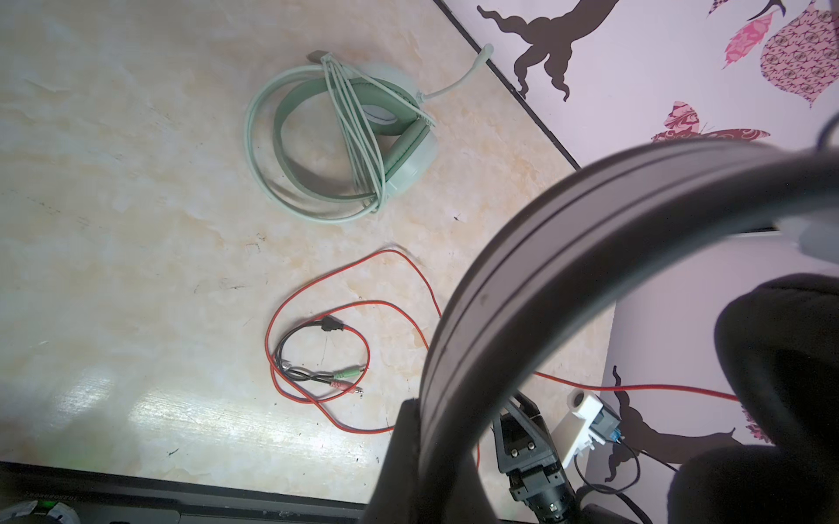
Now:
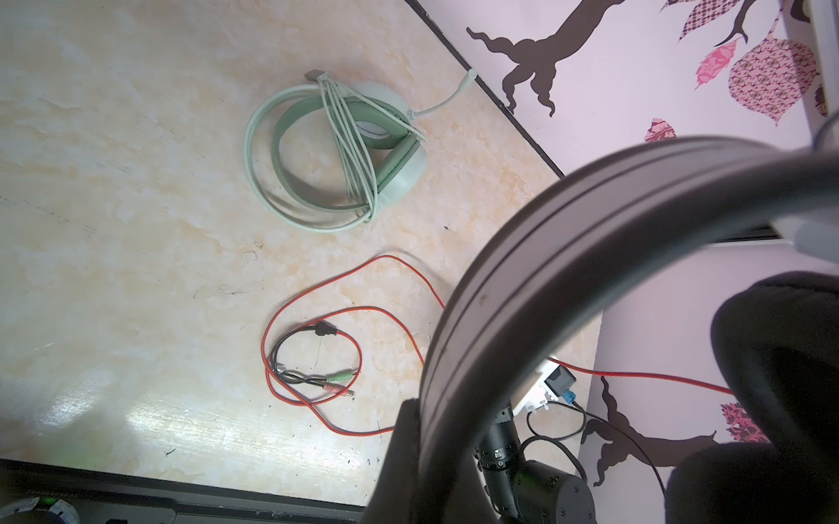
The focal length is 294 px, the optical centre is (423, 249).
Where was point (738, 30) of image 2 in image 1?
[776, 2]
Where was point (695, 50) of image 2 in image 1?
[726, 24]
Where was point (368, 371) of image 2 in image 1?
[376, 368]
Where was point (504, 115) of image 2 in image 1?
[516, 100]
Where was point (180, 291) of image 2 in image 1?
[180, 286]
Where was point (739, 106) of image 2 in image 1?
[771, 86]
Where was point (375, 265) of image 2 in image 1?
[382, 258]
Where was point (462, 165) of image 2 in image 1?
[472, 152]
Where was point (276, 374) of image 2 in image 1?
[282, 371]
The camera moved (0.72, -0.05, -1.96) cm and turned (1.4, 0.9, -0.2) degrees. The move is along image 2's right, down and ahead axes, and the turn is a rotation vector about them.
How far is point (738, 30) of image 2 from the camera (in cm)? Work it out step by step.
In image 1: (776, 2)
Lens distortion: small, but non-square pixels can throw off triangulation
Estimated depth ≈ 42.7 cm
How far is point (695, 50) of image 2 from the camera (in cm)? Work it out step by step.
In image 1: (726, 24)
Lens distortion: small, but non-square pixels can throw off triangulation
Estimated depth ≈ 46.7 cm
